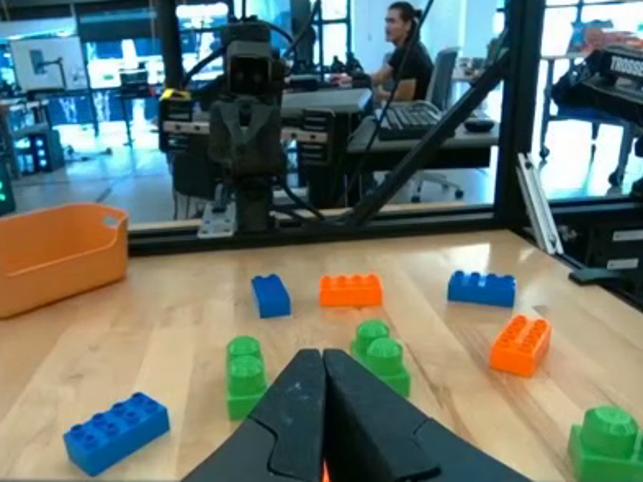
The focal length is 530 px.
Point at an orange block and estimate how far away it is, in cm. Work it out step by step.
Location: (519, 348)
Opposite edges: (497, 338), (547, 351)
Span in the image = √((547 - 497)² + (351 - 338)²) = 52 px
True span ≈ 3.9 cm
Distance from the camera = focal length × true span / span in the image = 530 × 3.9 / 52 = 39.8 cm
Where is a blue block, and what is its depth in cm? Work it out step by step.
Location: (108, 438)
Opposite edges: (70, 459), (159, 404)
Span in the image = √((159 - 70)² + (459 - 404)²) = 105 px
True span ≈ 6.6 cm
Distance from the camera = focal length × true span / span in the image = 530 × 6.6 / 105 = 33.3 cm
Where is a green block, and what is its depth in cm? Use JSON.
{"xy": [617, 458], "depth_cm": 29.8}
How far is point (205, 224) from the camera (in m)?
0.79
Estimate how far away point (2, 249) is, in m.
0.66
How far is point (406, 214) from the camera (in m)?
0.80
